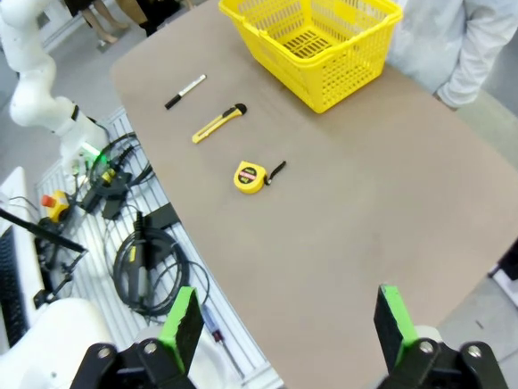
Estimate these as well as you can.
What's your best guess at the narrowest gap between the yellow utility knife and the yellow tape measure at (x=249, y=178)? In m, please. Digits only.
0.13
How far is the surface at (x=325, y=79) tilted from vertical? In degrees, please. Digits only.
9
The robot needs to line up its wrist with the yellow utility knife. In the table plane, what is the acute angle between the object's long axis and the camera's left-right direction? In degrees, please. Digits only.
31
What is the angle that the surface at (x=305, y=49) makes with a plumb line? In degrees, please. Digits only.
90
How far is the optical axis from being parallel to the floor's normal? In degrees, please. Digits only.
30
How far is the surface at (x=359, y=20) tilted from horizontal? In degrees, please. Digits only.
82
